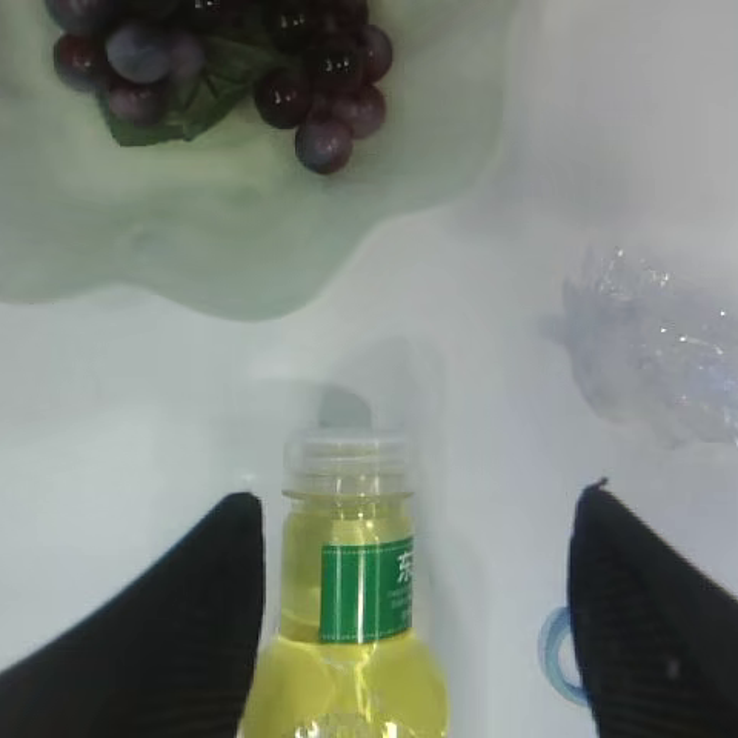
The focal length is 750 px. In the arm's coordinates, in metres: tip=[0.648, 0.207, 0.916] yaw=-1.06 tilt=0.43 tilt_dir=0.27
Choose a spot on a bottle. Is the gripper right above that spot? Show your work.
Bottle: pixel (348, 669)
Where the gripper would land: (378, 471)
Gap right in the picture ≈ -0.008 m
Gap up in the picture ≈ -0.052 m
Picture right, in the arm's axes = (cos(yaw), sin(yaw)) = (cos(-1.06), sin(-1.06)) = (0.489, -0.872)
Picture up, in the arm's axes = (-sin(yaw), cos(yaw)) = (0.872, 0.489)
Move = gap right * picture right + gap up * picture up = -0.008 * (0.489, -0.872) + (-0.052) * (0.872, 0.489) = (-0.049, -0.018) m
New position = tip + move = (0.648, 0.207) + (-0.049, -0.018) = (0.599, 0.189) m
Length of the move = sqrt((-0.049)^2 + (-0.018)^2) = 0.052 m
Lined up (within 0.02 m)? 0.052 >= 0.02, so no
